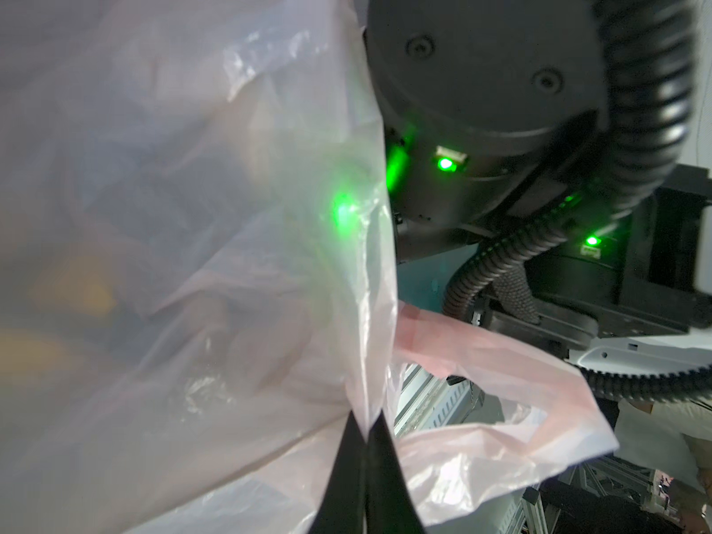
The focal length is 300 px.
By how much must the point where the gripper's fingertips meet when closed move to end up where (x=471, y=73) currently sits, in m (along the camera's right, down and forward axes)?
(0.025, -0.091, -0.028)

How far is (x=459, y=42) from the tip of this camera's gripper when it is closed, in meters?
0.104

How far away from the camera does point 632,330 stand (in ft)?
0.414

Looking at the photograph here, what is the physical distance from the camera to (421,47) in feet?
0.227

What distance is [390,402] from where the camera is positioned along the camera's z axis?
0.102 m

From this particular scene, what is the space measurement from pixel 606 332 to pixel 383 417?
0.116 metres

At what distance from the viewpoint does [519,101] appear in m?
0.066

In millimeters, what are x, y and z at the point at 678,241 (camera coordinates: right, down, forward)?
(135, -10, 120)

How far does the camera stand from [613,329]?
5.14 inches

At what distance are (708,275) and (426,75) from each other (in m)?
0.139

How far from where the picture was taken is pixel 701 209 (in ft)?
0.391

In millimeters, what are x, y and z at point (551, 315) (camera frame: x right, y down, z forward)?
(88, 20, 133)

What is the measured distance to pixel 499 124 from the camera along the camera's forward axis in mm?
66

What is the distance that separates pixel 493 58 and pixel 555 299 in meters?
0.102

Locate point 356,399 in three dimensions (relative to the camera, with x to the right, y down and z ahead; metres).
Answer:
(0.000, 0.039, 0.095)

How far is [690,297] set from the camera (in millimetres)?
114

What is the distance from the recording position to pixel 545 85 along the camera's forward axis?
0.216 feet

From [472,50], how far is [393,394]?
101 millimetres

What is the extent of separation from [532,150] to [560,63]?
1.8cm

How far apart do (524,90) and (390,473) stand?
0.089 meters
